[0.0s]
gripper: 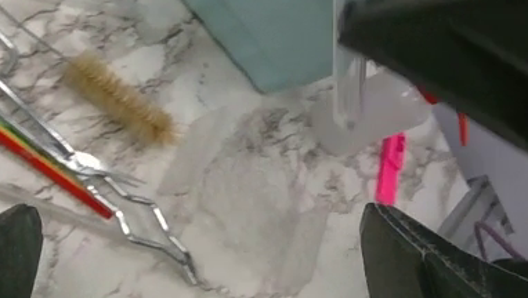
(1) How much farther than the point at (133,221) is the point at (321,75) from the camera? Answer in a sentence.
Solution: The point at (321,75) is farther by 9.6 cm.
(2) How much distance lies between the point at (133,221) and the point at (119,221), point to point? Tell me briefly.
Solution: 1.2 cm or so.
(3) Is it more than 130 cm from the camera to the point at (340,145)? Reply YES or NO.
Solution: NO
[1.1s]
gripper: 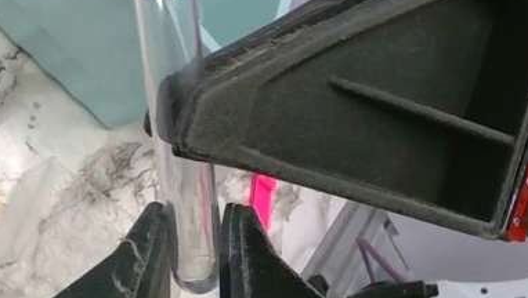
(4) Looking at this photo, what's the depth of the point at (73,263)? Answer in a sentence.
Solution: Its depth is about 41.1 cm.
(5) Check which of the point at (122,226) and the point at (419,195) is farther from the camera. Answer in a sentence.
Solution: The point at (122,226) is the more distant one.
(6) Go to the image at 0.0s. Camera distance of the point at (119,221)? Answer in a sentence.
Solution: That's 39.0 cm.
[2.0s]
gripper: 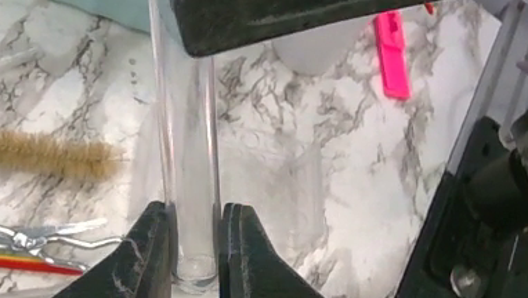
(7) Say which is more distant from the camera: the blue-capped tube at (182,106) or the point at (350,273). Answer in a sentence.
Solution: The point at (350,273), it's more distant.
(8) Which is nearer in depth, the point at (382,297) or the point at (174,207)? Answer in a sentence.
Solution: Pretty sure it's the point at (174,207).
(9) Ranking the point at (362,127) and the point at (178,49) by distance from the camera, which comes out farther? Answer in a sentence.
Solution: The farther one is the point at (362,127).
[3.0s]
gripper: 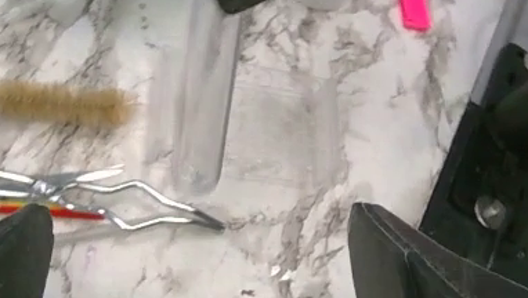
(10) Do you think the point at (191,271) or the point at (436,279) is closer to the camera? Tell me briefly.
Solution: The point at (436,279), I think.
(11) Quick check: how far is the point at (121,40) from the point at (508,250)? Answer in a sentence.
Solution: I'd say 34.4 cm.
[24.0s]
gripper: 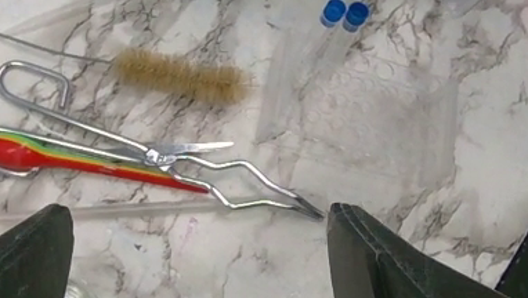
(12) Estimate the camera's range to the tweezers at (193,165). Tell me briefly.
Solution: Looks like 40.3 cm.
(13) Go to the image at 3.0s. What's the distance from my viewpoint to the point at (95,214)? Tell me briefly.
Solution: 37.7 cm or so.
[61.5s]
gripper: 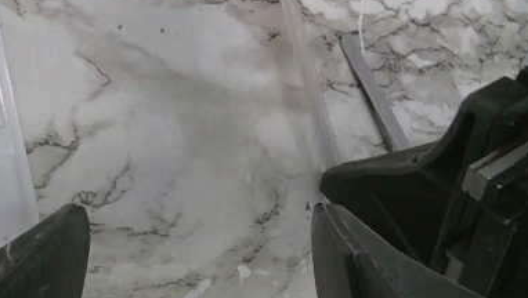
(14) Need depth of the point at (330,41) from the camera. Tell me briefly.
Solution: Close to 30.1 cm.
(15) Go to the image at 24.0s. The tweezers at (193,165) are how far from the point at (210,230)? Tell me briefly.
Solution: approx 4.4 cm
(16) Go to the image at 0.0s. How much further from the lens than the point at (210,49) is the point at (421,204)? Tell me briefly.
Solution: by 18.7 cm
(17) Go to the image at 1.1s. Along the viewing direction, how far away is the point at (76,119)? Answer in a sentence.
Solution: It's about 46.2 cm away.
